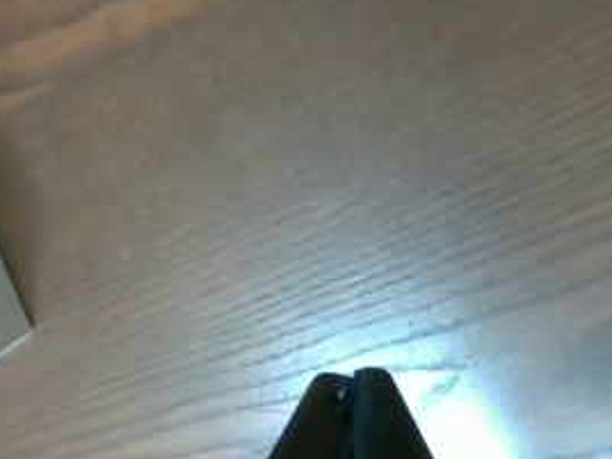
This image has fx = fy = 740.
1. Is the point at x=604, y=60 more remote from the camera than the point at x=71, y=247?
nope
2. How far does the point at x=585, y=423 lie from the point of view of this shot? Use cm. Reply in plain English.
Somewhere near 30.8 cm.
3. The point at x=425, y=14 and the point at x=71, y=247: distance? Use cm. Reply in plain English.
They're about 18.4 cm apart.
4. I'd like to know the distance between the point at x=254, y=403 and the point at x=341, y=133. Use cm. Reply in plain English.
Just about 12.6 cm.
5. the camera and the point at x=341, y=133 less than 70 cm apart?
yep
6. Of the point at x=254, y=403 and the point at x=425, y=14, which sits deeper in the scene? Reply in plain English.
The point at x=254, y=403.
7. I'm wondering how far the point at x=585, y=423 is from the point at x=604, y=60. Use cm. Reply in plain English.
It's about 14.9 cm.
